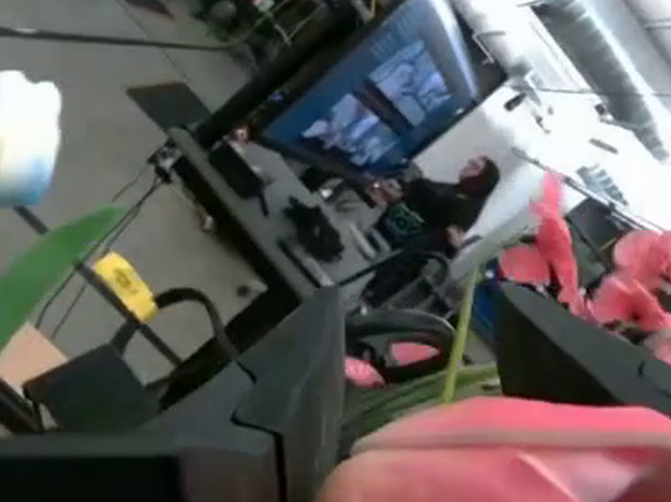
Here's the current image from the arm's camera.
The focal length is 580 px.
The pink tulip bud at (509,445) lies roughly 5.3 cm from the fingertips.
